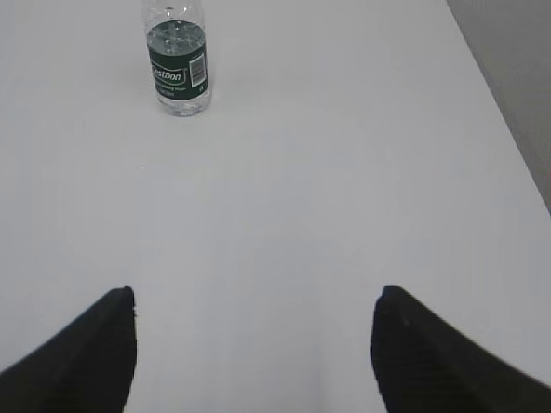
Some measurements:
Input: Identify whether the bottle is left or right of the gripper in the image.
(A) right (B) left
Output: B
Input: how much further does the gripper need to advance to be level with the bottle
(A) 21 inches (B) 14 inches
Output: B
